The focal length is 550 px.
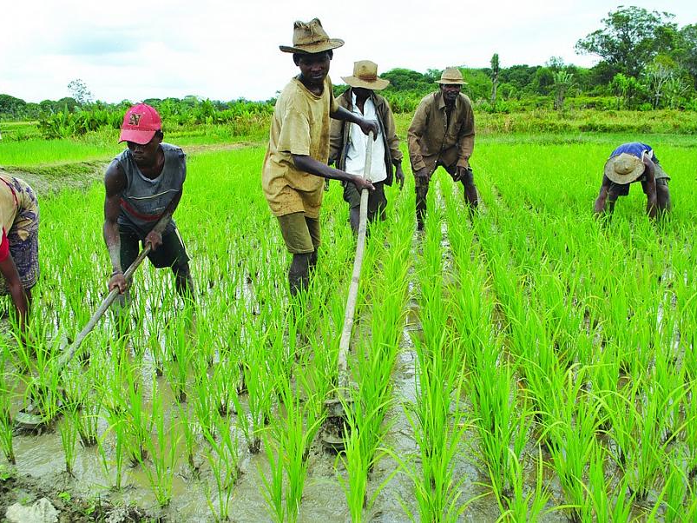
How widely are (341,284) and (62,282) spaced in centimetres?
165

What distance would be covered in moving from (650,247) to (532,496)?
8.22 ft

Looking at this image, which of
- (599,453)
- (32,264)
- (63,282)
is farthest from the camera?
(63,282)

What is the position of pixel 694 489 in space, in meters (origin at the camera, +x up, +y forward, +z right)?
(-0.70, 1.68, 1.06)

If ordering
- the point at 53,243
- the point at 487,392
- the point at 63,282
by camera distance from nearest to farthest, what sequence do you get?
the point at 487,392
the point at 63,282
the point at 53,243

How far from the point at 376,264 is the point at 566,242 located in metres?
1.33

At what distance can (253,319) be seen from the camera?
3119 mm

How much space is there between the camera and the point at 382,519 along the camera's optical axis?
64.6 inches

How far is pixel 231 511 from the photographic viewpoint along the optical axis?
1.68 m

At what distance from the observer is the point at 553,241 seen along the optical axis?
383 centimetres

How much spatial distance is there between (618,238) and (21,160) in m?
7.52

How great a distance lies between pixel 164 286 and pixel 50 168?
5077 mm

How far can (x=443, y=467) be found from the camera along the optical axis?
4.94 ft

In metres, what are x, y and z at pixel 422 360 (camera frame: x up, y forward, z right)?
(-0.38, 2.10, 0.28)

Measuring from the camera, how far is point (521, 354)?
92.0 inches

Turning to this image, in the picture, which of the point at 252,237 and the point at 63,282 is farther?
the point at 252,237

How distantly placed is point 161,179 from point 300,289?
0.91 m

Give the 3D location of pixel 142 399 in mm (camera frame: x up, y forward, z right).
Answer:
(-592, 2360, -886)

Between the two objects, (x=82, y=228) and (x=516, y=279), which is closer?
(x=516, y=279)

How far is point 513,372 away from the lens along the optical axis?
7.03 feet

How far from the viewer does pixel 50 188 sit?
6.90 metres

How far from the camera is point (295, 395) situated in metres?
2.36

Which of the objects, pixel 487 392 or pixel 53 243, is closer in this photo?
pixel 487 392
